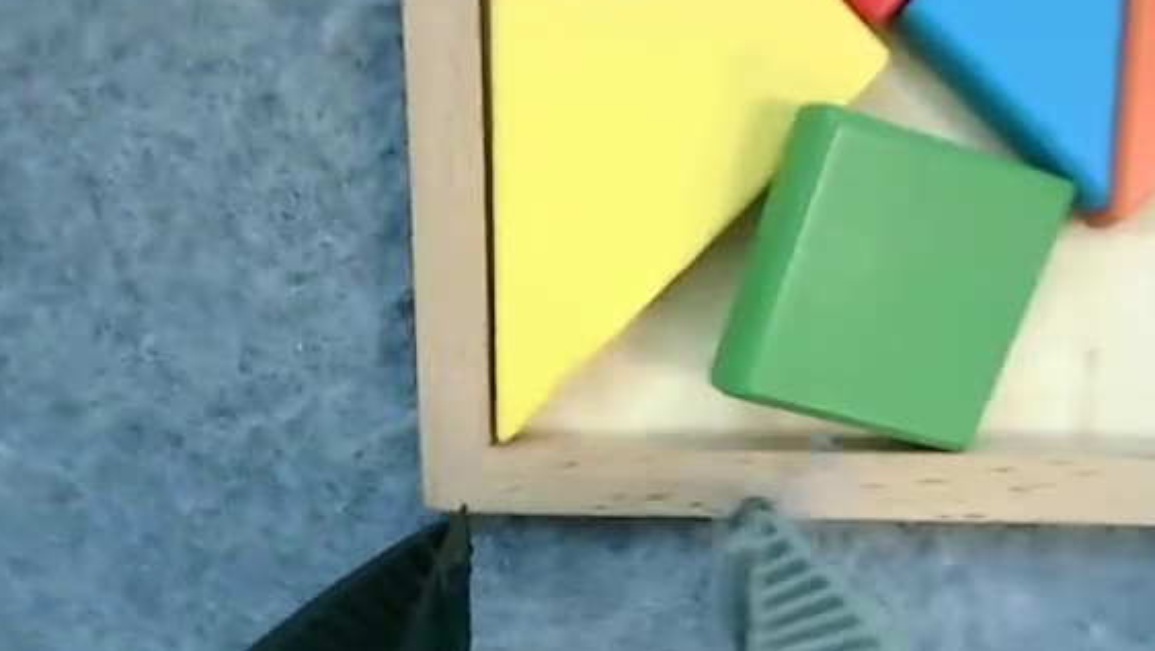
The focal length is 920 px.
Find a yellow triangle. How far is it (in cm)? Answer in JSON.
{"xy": [663, 42], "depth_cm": 11.2}
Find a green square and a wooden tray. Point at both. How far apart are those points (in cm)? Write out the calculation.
Green square: pixel (905, 241), depth ≈ 11.0 cm
Wooden tray: pixel (634, 440), depth ≈ 12.6 cm
Difference in the image plane ≈ 3.9 cm
Depth difference = 12.6 − 11.0 = 1.6 cm
Distance = √(difference in the image plane² + depth difference²) = √(3.9² + 1.6²) = 4.2 cm
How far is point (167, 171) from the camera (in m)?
0.130
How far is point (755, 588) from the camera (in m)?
0.104
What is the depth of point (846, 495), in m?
0.121
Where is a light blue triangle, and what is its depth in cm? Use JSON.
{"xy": [1018, 21], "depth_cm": 10.8}
